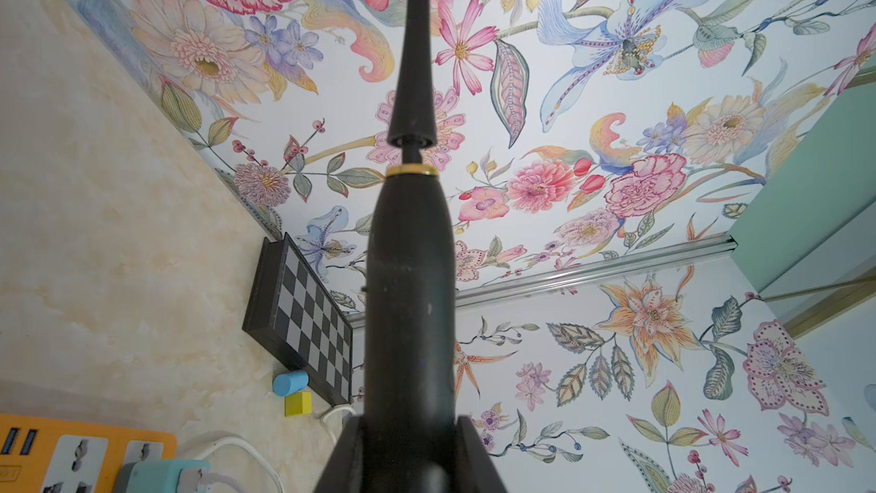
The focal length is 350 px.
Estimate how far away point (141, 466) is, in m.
0.24
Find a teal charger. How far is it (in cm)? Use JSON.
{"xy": [151, 483], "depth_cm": 23.6}
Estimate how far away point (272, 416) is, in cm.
49.1
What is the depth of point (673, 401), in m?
0.70
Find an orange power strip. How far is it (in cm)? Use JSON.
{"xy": [6, 468], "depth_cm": 19.2}
